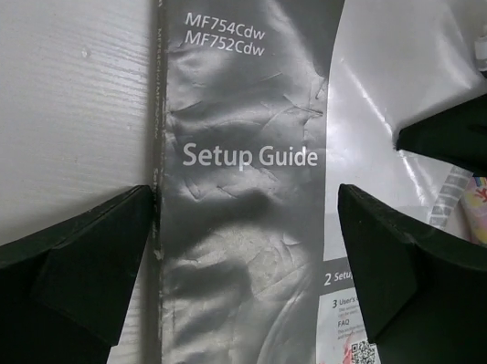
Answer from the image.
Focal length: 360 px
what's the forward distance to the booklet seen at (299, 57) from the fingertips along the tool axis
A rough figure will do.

7 cm.

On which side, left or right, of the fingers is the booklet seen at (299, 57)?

Right.

